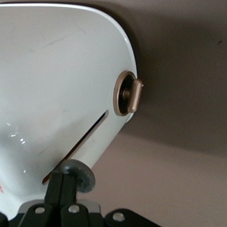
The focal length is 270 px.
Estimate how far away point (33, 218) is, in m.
0.104
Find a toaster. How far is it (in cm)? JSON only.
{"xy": [11, 98], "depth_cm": 15.5}
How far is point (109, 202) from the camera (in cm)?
42.2
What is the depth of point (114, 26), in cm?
22.7
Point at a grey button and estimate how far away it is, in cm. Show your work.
Position in the image: (79, 175)
Edge pixels: (63, 162), (93, 187)
Apparent size = √((93 − 63)² + (187 − 162)²) = 39 px
Physical size ≈ 2.3 cm
Depth = focal length × physical size / apparent size = 270 × 2.3 / 39 = 15.9 cm
